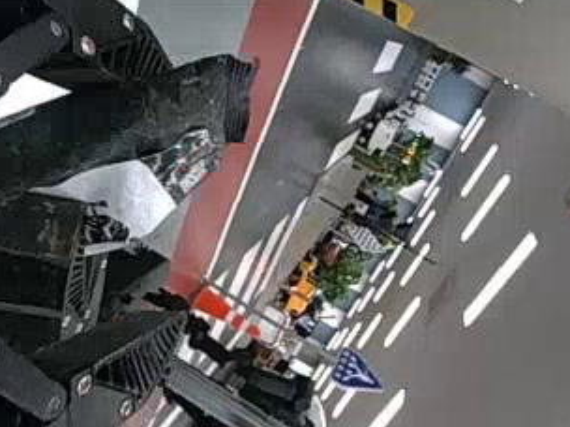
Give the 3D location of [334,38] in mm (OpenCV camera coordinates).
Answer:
(474, -1657, 3801)

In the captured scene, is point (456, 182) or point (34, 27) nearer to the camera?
point (34, 27)

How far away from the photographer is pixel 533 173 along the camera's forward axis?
194.22 inches

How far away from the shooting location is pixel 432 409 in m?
4.215

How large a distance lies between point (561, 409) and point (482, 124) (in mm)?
7192

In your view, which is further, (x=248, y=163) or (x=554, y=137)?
(x=554, y=137)

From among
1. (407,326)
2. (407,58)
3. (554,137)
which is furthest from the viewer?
(407,58)

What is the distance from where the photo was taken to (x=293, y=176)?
17.339 feet

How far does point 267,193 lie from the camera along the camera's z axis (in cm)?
465.4

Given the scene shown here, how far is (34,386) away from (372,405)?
267.64 inches

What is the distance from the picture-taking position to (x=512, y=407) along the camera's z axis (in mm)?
2816

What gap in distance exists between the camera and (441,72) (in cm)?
841.1

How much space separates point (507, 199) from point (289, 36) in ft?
13.515

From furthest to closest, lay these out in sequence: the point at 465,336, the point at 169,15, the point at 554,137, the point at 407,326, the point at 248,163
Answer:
1. the point at 407,326
2. the point at 554,137
3. the point at 465,336
4. the point at 248,163
5. the point at 169,15

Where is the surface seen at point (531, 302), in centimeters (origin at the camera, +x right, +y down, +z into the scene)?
(213.7, 77.6, 329.6)

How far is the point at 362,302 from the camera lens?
10.047m

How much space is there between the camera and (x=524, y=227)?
4305 millimetres

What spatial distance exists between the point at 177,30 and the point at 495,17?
4.742ft

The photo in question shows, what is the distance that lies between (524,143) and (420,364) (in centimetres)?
374.0

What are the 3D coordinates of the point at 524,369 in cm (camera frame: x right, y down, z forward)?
(182.4, 120.1, 289.9)

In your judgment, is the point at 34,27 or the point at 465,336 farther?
the point at 465,336

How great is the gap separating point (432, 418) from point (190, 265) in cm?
294.7

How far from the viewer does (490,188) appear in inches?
257.27
